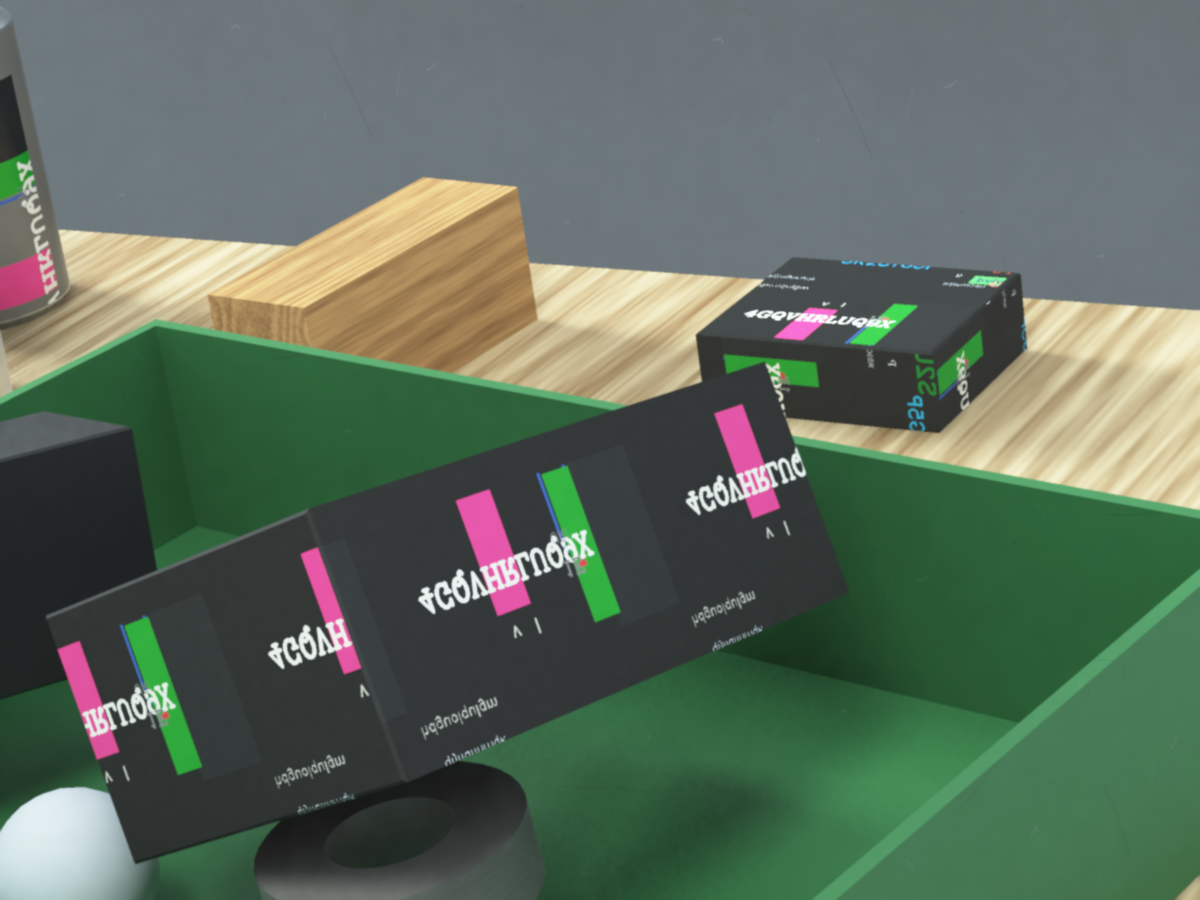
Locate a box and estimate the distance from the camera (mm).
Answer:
(443,612), 691 mm

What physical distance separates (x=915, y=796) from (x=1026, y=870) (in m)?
0.115

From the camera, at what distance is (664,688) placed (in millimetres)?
883

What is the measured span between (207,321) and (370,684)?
0.572 m

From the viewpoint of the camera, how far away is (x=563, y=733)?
2.843 feet

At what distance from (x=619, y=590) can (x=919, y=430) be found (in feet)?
1.044

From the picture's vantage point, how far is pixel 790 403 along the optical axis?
105.4 centimetres

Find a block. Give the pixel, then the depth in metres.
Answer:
[397,280], 1.106 metres

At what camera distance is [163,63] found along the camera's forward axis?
5.117 ft

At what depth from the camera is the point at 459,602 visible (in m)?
0.696

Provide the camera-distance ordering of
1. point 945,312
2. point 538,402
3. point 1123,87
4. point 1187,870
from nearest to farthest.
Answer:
1. point 1187,870
2. point 538,402
3. point 945,312
4. point 1123,87

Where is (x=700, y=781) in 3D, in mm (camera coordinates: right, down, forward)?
(27, 89, 832)

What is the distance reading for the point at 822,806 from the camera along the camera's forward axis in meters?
0.811

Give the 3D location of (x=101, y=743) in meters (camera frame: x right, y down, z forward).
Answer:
(-0.118, 0.069, 0.735)

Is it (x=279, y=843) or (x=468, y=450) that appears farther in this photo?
(x=468, y=450)

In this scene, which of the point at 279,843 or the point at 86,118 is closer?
the point at 279,843

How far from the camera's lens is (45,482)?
2.758 feet

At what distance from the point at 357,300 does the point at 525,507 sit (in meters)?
0.383

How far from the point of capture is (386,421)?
95.2 cm
